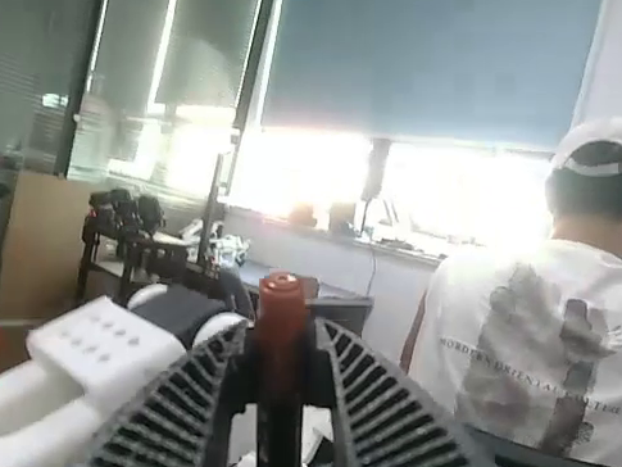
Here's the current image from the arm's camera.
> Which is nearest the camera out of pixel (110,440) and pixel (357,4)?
pixel (110,440)
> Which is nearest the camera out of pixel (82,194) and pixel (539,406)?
pixel (539,406)
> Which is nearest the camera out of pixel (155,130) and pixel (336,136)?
pixel (336,136)
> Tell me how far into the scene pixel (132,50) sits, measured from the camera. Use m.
3.53
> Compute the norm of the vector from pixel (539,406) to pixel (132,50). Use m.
3.38
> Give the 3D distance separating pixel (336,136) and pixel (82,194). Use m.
1.48
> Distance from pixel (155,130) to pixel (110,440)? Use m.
3.73
